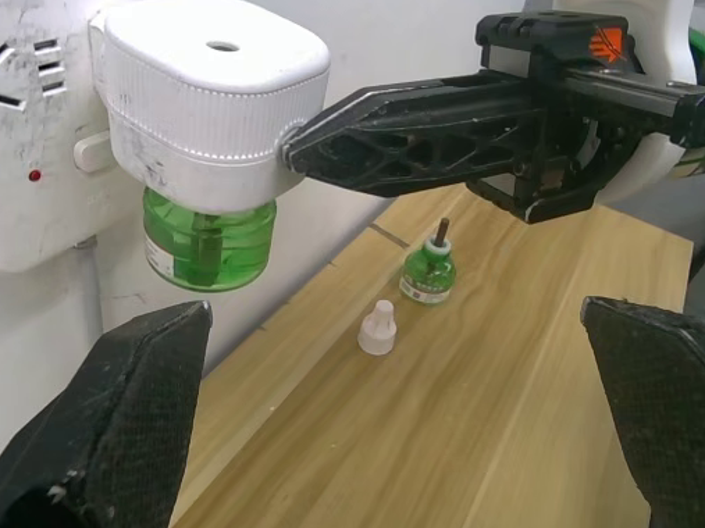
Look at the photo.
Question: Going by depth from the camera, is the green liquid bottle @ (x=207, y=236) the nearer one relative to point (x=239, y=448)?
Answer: Yep.

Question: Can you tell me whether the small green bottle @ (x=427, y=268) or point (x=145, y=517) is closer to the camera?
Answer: Point (x=145, y=517).

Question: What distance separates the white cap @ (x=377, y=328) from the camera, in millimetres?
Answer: 400 mm.

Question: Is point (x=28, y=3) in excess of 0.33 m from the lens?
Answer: Nope.

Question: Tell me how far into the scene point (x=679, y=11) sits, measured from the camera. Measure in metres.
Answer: 0.151 m.

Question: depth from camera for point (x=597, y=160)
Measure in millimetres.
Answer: 164 mm.

